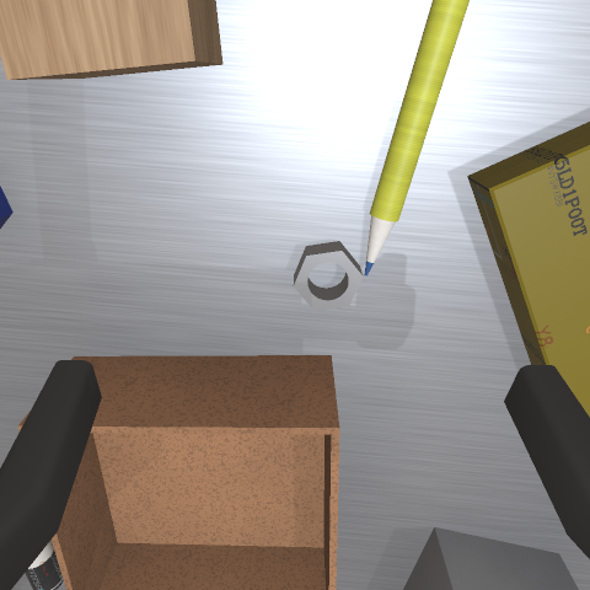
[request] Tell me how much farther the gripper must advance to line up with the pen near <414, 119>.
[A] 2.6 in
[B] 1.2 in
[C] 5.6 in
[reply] A
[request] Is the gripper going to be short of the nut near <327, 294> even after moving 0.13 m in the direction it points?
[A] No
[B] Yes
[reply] A
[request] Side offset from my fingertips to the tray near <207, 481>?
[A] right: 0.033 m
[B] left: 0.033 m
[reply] B
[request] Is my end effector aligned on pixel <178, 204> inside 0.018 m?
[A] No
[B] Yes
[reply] A
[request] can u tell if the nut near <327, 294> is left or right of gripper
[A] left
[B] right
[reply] B
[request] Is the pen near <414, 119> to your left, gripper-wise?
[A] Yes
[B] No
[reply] B
